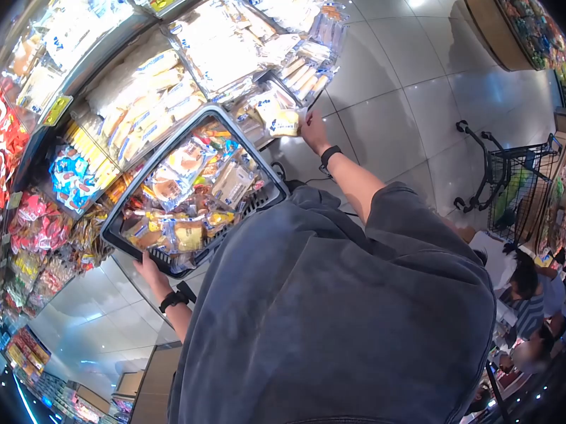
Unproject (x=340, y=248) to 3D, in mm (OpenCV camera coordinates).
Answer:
(81, 51, 297)

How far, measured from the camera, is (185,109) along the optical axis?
0.440 metres

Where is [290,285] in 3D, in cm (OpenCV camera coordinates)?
(0.8, 8.4, 24.0)

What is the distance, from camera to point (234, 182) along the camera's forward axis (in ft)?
1.837

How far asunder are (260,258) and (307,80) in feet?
1.925

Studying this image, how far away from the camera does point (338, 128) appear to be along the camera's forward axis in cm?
135.2

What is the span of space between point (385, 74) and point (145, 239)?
172.0 centimetres

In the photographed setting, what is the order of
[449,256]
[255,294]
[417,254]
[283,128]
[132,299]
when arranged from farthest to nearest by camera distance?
1. [132,299]
2. [283,128]
3. [255,294]
4. [417,254]
5. [449,256]

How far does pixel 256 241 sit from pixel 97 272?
199.3 centimetres

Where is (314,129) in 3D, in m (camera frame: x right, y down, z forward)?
(0.087, -0.230, 0.570)

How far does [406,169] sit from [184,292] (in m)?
1.568

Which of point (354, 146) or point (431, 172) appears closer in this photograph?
point (354, 146)

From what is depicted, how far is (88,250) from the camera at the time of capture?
2.145ft

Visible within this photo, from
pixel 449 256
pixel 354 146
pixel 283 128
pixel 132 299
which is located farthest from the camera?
pixel 132 299

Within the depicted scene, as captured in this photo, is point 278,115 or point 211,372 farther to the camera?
point 278,115

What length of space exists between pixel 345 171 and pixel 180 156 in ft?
1.285

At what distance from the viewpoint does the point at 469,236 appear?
1049 millimetres

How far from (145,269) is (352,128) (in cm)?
137.4

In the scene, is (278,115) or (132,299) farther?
(132,299)

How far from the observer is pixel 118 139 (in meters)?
0.413

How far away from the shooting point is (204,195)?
1.874 feet

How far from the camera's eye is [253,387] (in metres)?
0.159

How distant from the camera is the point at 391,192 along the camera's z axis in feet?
1.042
